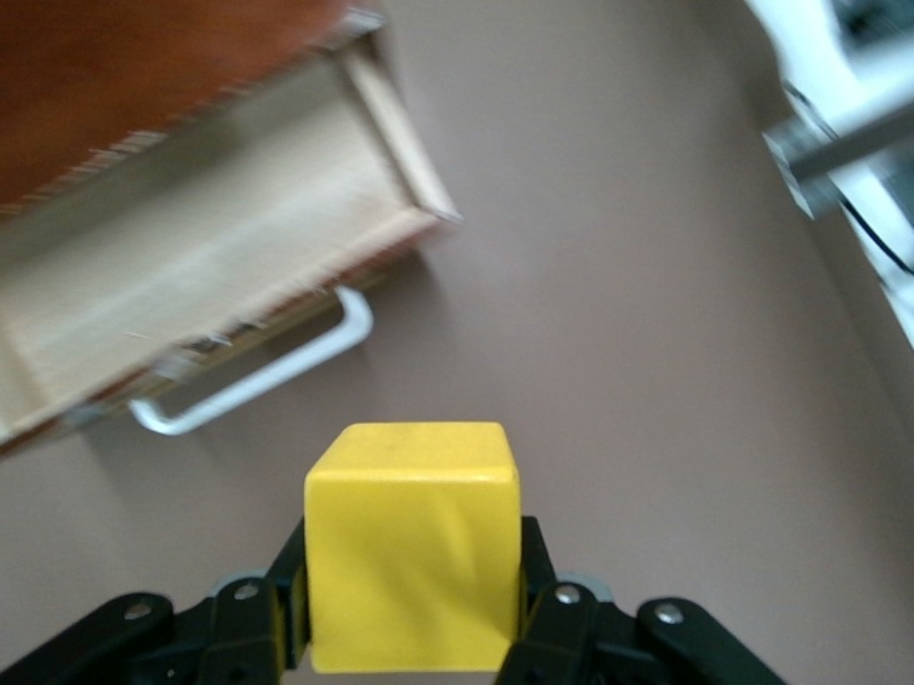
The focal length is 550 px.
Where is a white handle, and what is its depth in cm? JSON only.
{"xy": [353, 328], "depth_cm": 37.1}
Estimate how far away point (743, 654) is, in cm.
9.6
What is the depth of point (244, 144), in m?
0.388
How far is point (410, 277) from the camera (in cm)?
52.2
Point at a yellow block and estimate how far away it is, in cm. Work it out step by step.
Location: (410, 503)
Edges: (306, 549), (519, 545)
Size in the image = √((519 - 306)² + (549 - 545)²) = 213 px
True size ≈ 4.8 cm
Distance from the camera = focal length × true size / size in the image = 550 × 4.8 / 213 = 12.4 cm
